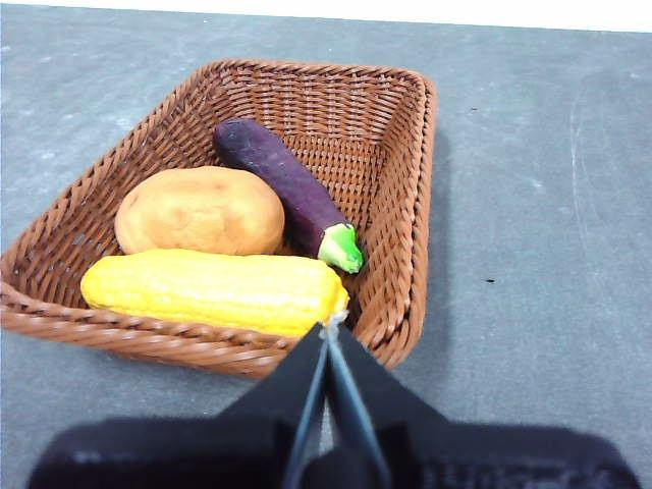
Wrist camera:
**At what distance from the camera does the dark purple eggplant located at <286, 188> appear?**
28.1 centimeters

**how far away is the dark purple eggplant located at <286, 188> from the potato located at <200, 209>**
6.4 centimeters

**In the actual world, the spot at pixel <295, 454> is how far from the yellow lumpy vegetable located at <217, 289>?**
14.4 centimeters

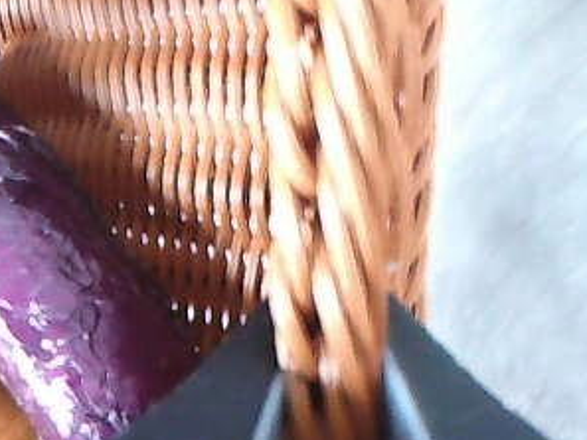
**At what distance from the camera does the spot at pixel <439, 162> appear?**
35.7 centimeters

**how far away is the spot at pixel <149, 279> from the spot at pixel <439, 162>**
19.1 centimeters

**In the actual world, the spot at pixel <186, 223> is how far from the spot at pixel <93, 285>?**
2.7 centimeters

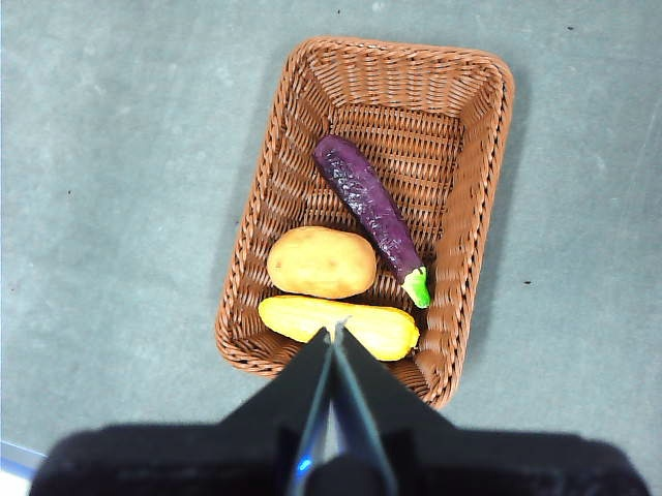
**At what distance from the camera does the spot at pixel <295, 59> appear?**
41.0 centimeters

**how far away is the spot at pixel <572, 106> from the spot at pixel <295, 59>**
25.3 centimeters

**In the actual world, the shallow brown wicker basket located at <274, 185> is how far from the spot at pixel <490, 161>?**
17.9 centimeters

